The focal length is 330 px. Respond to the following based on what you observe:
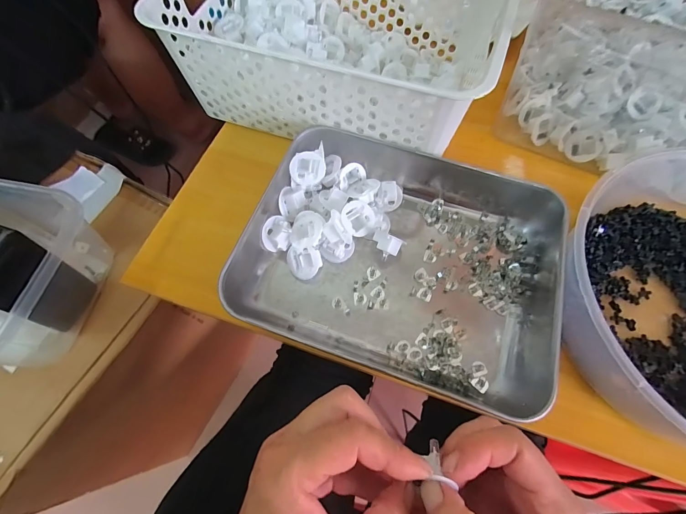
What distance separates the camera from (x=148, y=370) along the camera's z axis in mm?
402

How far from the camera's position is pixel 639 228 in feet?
1.01

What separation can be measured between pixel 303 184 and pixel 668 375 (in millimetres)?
344

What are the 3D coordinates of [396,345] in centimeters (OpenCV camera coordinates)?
(4.5, 7.4, 27.6)

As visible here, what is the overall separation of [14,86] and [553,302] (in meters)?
0.75

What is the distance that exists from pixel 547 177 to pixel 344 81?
26.0 centimetres

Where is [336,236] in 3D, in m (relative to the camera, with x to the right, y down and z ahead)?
(-0.005, -0.018, 0.283)

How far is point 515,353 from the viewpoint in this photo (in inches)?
10.29

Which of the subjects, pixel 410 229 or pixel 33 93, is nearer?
pixel 410 229

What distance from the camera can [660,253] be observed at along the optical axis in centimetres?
30.3

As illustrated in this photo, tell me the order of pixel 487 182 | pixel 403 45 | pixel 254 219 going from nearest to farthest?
pixel 254 219 → pixel 487 182 → pixel 403 45

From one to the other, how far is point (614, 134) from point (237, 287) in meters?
0.40

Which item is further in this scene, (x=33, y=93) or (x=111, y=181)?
(x=33, y=93)

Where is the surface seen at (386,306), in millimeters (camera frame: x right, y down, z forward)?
(38, 44, 290)

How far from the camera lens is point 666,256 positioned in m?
0.30

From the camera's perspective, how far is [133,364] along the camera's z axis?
1.199 ft

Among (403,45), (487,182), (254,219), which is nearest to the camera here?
(254,219)

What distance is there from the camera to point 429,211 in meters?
0.33

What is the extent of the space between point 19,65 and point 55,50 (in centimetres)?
7.8

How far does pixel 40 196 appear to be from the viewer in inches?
13.00

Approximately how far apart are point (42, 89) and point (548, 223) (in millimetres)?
761

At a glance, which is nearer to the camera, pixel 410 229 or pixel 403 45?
pixel 410 229

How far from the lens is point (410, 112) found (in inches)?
10.71
